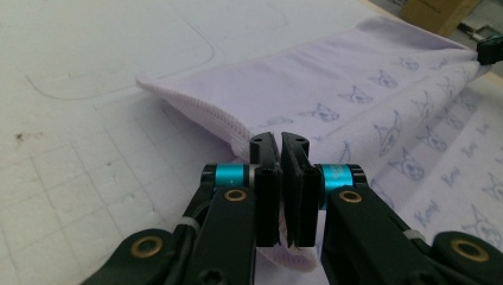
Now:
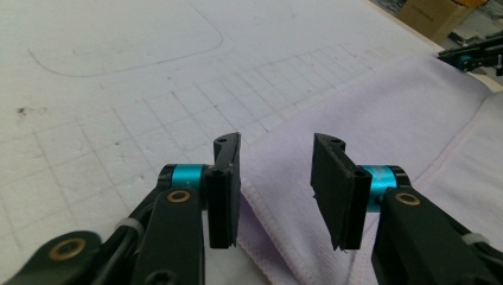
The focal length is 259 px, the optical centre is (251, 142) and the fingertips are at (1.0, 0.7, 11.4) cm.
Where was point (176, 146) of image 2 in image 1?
[165, 164]
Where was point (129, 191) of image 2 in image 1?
[120, 210]
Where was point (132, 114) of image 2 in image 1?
[123, 134]
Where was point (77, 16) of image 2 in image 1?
[73, 39]
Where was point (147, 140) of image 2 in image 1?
[138, 159]
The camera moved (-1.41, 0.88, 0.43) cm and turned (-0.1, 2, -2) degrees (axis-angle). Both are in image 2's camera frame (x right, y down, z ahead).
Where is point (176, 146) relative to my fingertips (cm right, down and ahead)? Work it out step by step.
Match in image 1: (165, 164)
Lens distortion: small
Corrected for the turn = (165, 164) rotated by (0.1, -2, 2) degrees = (154, 161)
Disparity in x = 154 - 176 = -22 px
Pixels from centre = 154 - 251 = -97 px
Depth = (focal length · move right - pixels from centre · move ahead) / disparity = (259 · (-1.41) - (-97) · 0.43) / (-22) = (-365.19 - (-41.71)) / (-22) = -323.48 / (-22) = 14.7 cm
Right of the camera = (x - centre x) · depth / focal length = (176 - 251) · 14.7 / 259 = -4.3 cm
Down from the camera = (y - centre y) · depth / focal length = (146 - 142) · 14.7 / 259 = 0.2 cm
From the fingertips = (right, down, depth) - fingertips = (-4.3, 0.2, 14.7) - (1.0, 0.7, 11.4) = (-5.3, -0.5, 3.3) cm
If I closed now, would that point be between the fingertips? no
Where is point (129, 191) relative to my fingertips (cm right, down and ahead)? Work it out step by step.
Match in image 1: (120, 210)
Lens distortion: small
Corrected for the turn = (120, 210) rotated by (0.1, -2, 2) degrees = (106, 206)
Disparity in x = 106 - 129 = -23 px
Pixels from centre = 106 - 251 = -145 px
Depth = (focal length · move right - pixels from centre · move ahead) / disparity = (259 · (-1.41) - (-145) · 0.43) / (-23) = (-365.19 - (-62.35)) / (-23) = -302.84 / (-23) = 13.2 cm
Right of the camera = (x - centre x) · depth / focal length = (129 - 251) · 13.2 / 259 = -6.2 cm
Down from the camera = (y - centre y) · depth / focal length = (191 - 142) · 13.2 / 259 = 2.5 cm
From the fingertips = (right, down, depth) - fingertips = (-6.2, 2.5, 13.2) - (1.0, 0.7, 11.4) = (-7.2, 1.8, 1.8) cm
If I closed now, would that point be between the fingertips? no
